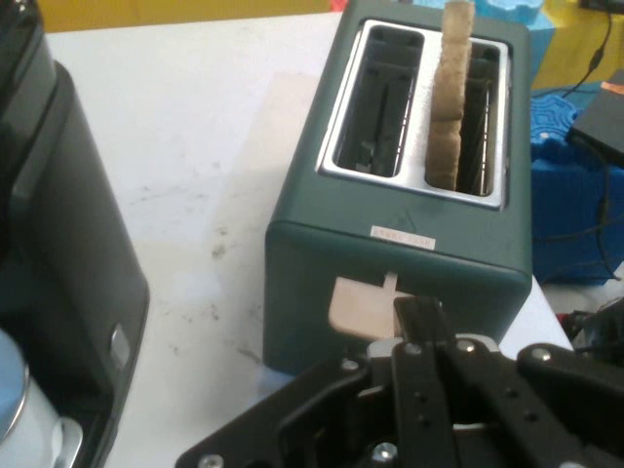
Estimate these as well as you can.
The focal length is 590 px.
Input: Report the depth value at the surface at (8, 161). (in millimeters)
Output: Approximately 237 millimeters.
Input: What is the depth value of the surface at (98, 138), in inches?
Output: Approximately 20 inches.
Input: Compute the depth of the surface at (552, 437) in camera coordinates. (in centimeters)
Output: Approximately 10 centimeters.
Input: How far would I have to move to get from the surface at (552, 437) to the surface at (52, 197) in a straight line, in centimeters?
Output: Approximately 23 centimeters.
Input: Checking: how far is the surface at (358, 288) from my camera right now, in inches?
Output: Approximately 11 inches.
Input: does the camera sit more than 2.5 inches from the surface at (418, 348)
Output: Yes.
